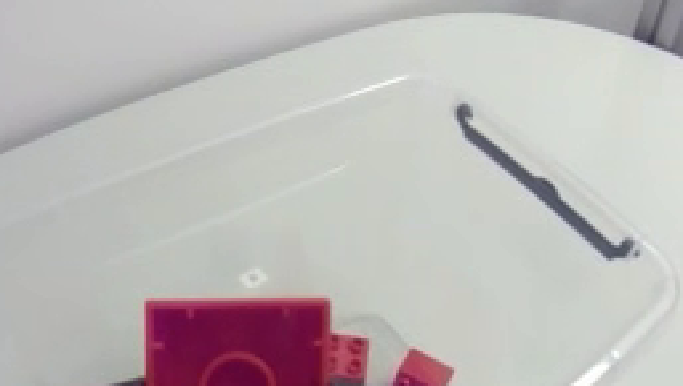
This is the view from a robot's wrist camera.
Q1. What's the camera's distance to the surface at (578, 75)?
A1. Around 72.3 centimetres.

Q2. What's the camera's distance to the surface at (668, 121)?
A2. Around 67.5 centimetres.

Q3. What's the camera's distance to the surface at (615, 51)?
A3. Around 79.4 centimetres.

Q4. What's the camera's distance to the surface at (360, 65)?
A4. Around 67.8 centimetres.

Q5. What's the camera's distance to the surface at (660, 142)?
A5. Around 63.6 centimetres.

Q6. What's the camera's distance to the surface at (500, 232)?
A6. Around 32.3 centimetres.

